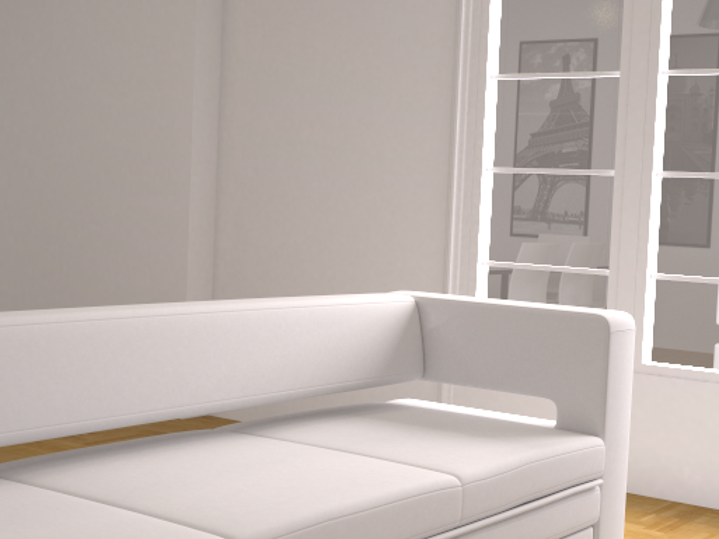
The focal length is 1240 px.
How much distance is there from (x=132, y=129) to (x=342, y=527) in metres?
4.31

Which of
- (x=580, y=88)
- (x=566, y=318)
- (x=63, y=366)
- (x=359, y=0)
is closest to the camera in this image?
(x=63, y=366)

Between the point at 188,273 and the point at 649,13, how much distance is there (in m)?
2.63

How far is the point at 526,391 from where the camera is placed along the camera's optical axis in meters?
3.59

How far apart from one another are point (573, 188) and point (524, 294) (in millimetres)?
510

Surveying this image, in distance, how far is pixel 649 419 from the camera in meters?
4.94

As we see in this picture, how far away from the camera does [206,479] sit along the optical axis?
2652 millimetres

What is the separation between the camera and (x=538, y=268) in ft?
17.3

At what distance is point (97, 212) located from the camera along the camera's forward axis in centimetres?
664

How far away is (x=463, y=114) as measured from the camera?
543 centimetres

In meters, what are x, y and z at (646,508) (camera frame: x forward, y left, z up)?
(4.74, -1.11, -0.92)

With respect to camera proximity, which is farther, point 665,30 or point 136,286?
point 136,286

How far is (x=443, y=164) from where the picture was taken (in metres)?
5.52

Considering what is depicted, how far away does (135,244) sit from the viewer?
647cm

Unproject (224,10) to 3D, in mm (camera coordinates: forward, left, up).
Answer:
(6304, 675, 1305)

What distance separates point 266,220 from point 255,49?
848 mm

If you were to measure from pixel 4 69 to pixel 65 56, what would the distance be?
513 mm

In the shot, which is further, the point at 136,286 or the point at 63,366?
the point at 136,286

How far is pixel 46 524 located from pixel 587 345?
172 centimetres

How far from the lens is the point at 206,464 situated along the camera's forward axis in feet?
9.20

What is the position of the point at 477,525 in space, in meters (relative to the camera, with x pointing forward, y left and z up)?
(2.90, -0.28, -0.60)

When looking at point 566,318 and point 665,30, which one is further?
point 665,30

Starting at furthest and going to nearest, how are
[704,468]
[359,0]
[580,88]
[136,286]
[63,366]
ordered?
[136,286], [359,0], [580,88], [704,468], [63,366]
